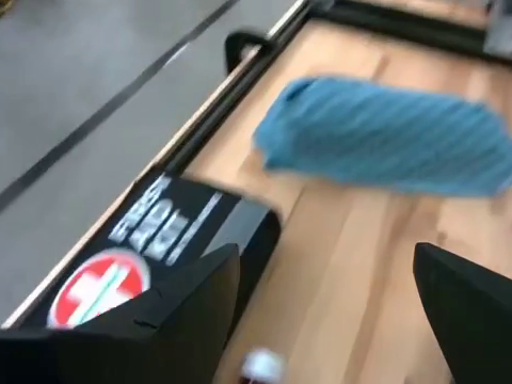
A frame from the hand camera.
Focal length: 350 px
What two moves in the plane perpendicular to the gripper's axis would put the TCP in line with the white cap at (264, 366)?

3.5 cm left and 14.5 cm down

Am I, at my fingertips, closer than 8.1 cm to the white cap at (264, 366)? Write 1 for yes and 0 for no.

0

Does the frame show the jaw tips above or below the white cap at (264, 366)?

above

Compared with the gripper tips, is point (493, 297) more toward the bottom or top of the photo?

bottom

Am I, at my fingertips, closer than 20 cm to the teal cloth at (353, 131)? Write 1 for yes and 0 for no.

0

